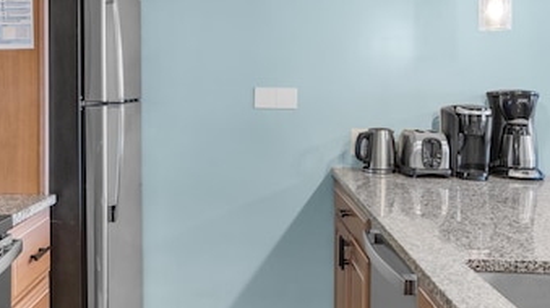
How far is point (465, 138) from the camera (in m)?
2.57
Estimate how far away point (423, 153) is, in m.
2.54
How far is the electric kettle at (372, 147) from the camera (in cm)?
267.4
